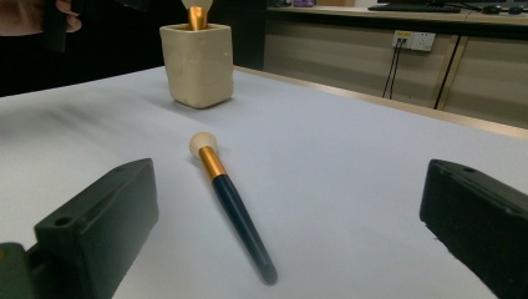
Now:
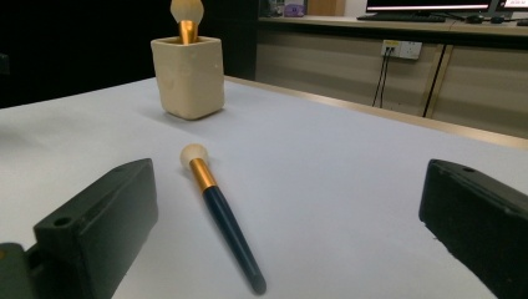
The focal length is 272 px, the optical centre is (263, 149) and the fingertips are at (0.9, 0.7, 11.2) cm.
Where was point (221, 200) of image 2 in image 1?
[231, 189]
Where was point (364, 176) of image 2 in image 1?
[373, 168]
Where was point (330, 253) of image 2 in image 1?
[340, 245]
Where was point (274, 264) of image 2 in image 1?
[284, 255]
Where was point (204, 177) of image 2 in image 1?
[214, 166]
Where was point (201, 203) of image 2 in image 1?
[210, 192]
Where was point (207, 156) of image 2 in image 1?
[216, 144]
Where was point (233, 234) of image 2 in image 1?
[243, 223]
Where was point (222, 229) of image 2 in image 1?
[232, 218]
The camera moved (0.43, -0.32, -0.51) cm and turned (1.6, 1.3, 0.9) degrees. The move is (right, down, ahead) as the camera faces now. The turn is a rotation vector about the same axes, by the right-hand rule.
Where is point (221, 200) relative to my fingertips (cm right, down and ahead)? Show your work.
Match in image 1: (231, 189)
Lens distortion: small
Corrected for the turn = (231, 189) rotated by (-1.6, -1.3, -0.9) degrees = (225, 197)
Shift in x = 225 − 221 = 4 px, too small to triangulate
Depth by eye ≈ 21.9 cm
Right of the camera = (x − centre x) × depth / focal length = (221 − 263) × 21.9 / 272 = -3.4 cm
Down from the camera = (y − centre y) × depth / focal length = (200 − 149) × 21.9 / 272 = 4.1 cm
Offset = (right, down, depth) − fingertips = (-3.4, 4.1, 21.9) − (0.9, 0.7, 11.2) = (-4.3, 3.4, 10.7) cm
Between the fingers? no
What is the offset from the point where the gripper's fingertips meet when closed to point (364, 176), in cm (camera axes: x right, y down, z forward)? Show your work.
Match in image 1: (373, 168)
Lens distortion: small
Corrected for the turn = (373, 168) rotated by (-1.6, -1.3, -0.9) degrees = (366, 174)
Shift in x = 366 − 364 = 2 px, too small to triangulate
Depth by eye ≈ 27.7 cm
Right of the camera = (x − centre x) × depth / focal length = (364 − 263) × 27.7 / 272 = 10.3 cm
Down from the camera = (y − centre y) × depth / focal length = (176 − 149) × 27.7 / 272 = 2.7 cm
Offset = (right, down, depth) − fingertips = (10.3, 2.7, 27.7) − (0.9, 0.7, 11.2) = (9.4, 2.0, 16.5) cm
Between the fingers? no
